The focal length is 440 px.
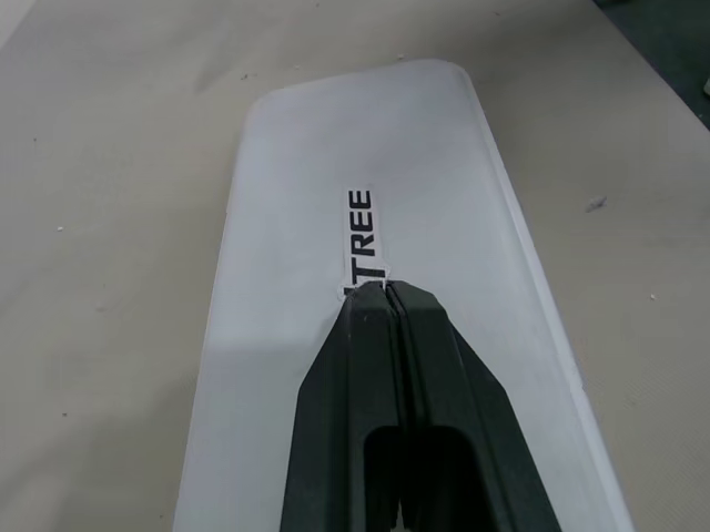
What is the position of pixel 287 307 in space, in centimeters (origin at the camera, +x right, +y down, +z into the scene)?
(-1.7, 1.0, 11.1)

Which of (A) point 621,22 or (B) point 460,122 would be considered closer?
(B) point 460,122

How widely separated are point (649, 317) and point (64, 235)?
22.5 centimetres

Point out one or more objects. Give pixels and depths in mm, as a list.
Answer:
- lid [365, 154]: 138 mm

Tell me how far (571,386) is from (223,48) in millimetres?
263

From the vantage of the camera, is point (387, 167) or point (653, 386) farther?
point (387, 167)

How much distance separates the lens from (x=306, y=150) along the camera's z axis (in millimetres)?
146

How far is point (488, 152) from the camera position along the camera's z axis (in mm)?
136

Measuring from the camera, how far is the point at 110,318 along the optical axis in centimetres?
15.6

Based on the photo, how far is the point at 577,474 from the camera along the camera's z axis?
0.08 m

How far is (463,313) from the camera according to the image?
100 millimetres

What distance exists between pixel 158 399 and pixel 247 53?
0.20m

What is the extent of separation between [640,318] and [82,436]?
0.16 metres

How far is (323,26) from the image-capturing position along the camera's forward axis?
0.819ft

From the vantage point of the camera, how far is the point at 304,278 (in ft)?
0.38

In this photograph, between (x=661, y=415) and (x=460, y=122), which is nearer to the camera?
(x=661, y=415)

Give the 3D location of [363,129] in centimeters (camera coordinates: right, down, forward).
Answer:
(0.3, -4.6, 14.6)

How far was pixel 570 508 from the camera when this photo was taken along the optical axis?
0.08 m
